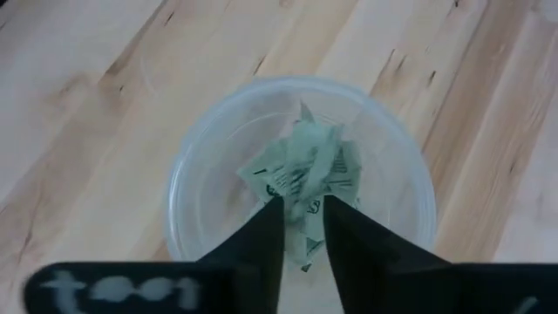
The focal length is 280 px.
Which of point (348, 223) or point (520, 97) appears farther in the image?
point (520, 97)

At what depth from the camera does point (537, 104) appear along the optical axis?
22.2 cm

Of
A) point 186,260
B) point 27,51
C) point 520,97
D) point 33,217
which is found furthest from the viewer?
point 520,97

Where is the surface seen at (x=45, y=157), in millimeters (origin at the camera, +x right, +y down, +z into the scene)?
(-155, -2, 184)

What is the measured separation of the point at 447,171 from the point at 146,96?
0.223m

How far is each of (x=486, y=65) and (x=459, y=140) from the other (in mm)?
71

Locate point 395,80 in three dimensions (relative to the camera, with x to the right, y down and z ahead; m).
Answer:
(0.088, -0.061, 0.216)

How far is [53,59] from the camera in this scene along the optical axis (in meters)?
0.197

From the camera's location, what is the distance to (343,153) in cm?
12.0

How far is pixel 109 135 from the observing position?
19.0 cm

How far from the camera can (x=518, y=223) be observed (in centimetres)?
20.0

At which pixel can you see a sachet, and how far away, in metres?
[304,170], 0.120 metres

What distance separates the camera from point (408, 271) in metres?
0.051

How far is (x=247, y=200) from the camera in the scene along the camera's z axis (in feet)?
0.619

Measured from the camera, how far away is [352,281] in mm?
74

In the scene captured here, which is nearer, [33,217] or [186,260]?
[186,260]

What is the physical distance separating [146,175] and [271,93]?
0.117 meters

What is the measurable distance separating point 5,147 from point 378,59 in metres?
0.267
